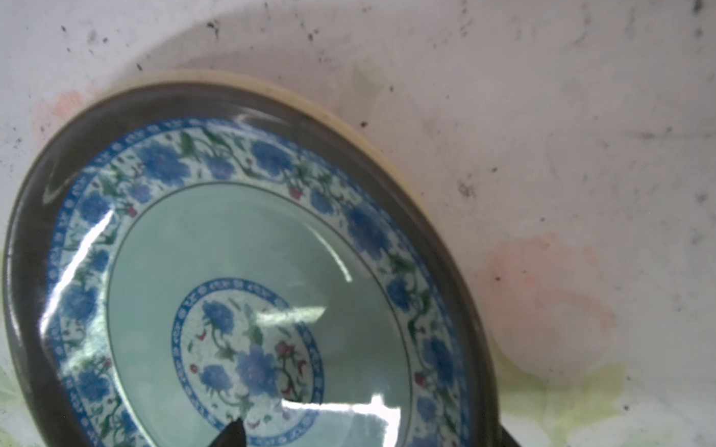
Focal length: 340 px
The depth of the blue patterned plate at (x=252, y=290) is 100 mm.
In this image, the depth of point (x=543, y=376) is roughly 101 mm.
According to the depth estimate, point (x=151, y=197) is 100 mm from the camera.
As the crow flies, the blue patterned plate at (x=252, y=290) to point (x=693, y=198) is 118 mm.
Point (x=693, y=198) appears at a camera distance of 84 mm.
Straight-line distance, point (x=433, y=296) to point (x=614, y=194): 55 mm.
